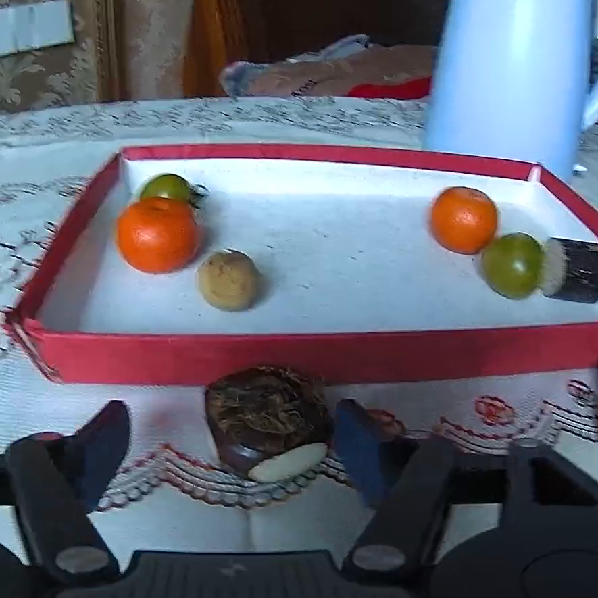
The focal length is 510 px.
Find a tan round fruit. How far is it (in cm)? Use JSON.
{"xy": [228, 280], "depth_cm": 22.5}
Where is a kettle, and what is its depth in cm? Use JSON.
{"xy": [513, 57], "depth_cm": 32.9}
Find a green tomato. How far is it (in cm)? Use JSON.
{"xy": [513, 259], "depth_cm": 23.1}
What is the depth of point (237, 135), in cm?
46.4
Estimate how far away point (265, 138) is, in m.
0.460
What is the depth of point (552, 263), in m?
0.235
